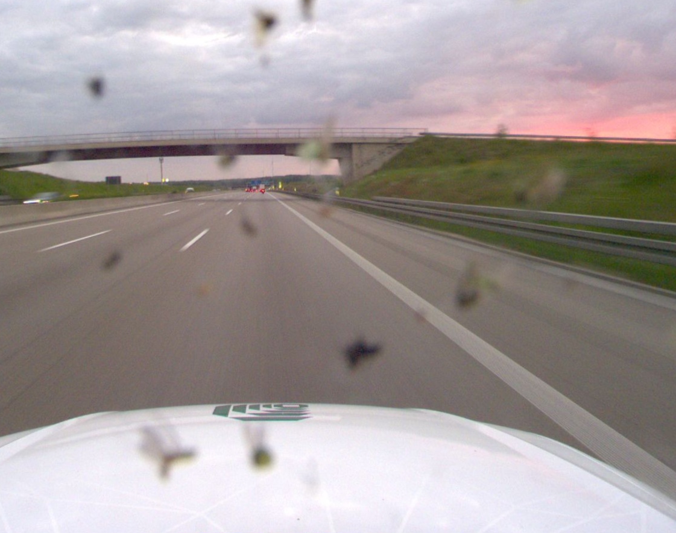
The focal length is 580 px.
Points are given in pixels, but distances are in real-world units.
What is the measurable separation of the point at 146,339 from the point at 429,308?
343 cm

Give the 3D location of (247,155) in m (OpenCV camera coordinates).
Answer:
(-11.38, -13.48, 69.85)

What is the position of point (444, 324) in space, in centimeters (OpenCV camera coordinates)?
(107, 59, 666)

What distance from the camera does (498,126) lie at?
61.9m

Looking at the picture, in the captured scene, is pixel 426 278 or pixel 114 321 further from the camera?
pixel 426 278

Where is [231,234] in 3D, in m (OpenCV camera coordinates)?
(-3.41, -0.99, 18.11)

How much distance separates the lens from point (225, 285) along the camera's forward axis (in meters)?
8.99

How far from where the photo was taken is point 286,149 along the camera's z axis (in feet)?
218

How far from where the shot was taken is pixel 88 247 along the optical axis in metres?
14.4

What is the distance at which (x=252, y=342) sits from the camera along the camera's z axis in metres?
5.68

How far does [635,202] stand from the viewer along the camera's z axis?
16304 mm

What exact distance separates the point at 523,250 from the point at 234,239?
24.9 feet

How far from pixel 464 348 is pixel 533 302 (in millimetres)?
2452

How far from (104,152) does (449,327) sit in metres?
65.1

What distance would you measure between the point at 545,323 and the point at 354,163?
61040 mm

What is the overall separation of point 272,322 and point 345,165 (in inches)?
2450

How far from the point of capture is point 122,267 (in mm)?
10814

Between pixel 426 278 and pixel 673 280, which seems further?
pixel 426 278

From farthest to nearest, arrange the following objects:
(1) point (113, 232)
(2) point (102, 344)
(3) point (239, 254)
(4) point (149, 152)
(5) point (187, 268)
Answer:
1. (4) point (149, 152)
2. (1) point (113, 232)
3. (3) point (239, 254)
4. (5) point (187, 268)
5. (2) point (102, 344)

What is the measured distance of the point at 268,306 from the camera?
747 centimetres

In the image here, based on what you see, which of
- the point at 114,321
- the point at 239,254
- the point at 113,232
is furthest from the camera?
the point at 113,232

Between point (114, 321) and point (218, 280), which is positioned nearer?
point (114, 321)

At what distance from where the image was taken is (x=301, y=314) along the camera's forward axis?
702 centimetres
